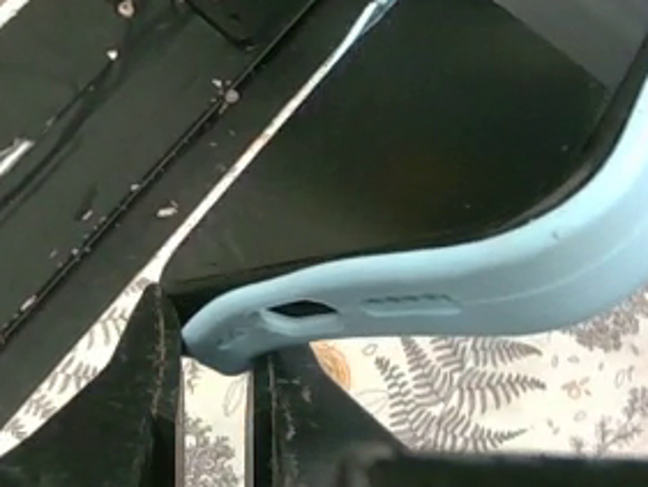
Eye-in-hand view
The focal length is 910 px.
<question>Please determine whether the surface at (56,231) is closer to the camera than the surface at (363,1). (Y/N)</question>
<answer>Y</answer>
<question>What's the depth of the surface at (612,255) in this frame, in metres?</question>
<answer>0.08 m</answer>
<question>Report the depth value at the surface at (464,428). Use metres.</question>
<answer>0.54 m</answer>
